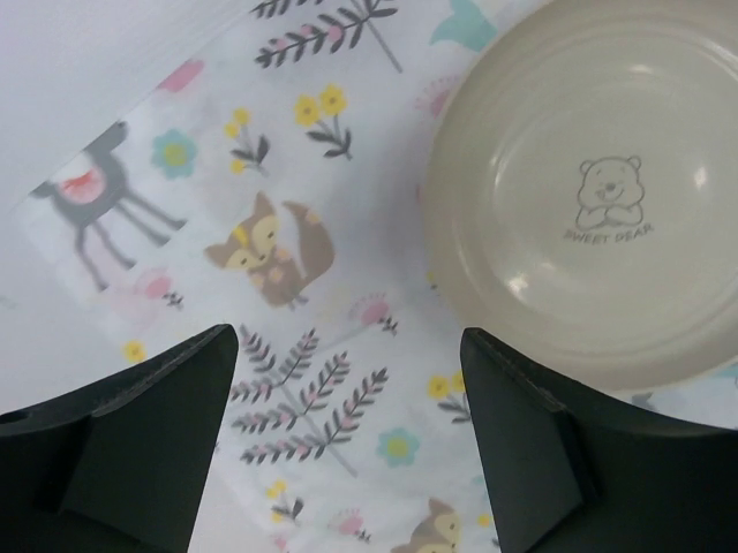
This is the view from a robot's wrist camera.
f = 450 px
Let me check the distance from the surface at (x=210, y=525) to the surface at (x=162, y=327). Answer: My estimate is 14.5 cm.
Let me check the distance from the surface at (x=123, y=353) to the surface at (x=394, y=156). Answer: My estimate is 20.4 cm.
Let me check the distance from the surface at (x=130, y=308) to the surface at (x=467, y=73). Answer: My estimate is 23.1 cm.
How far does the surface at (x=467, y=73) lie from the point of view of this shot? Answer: 21.6 cm or so.
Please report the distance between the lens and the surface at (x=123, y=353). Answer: 28.0 cm or so.
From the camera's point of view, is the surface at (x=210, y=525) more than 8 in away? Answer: yes
